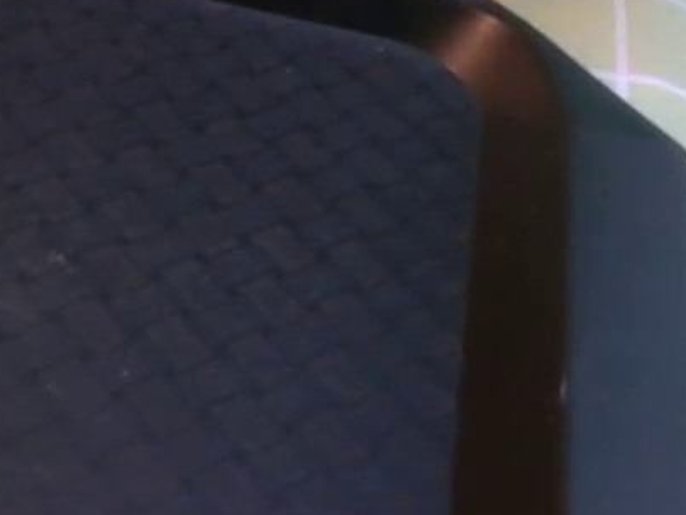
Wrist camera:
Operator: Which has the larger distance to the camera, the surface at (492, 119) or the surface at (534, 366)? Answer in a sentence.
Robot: Looking at the surface at (492, 119) and the surface at (534, 366), the one further back is the surface at (492, 119).
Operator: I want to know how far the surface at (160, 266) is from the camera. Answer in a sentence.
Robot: From the lens, the surface at (160, 266) is about 27.4 cm away.
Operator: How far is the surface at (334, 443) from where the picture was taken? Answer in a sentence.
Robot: In this image, the depth of the surface at (334, 443) is roughly 25.1 cm.
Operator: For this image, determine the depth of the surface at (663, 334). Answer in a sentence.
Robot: Looking through the camera, the surface at (663, 334) is about 24.7 cm away.
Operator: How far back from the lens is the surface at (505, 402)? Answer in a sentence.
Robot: The depth of the surface at (505, 402) is 24.9 cm.
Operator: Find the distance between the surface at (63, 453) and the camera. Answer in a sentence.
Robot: Relative to the camera, the surface at (63, 453) sits at a depth of 24.2 cm.
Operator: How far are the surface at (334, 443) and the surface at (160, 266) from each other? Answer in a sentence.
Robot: The estimated distance from the surface at (160, 266) to the surface at (334, 443) is 4.8 cm.
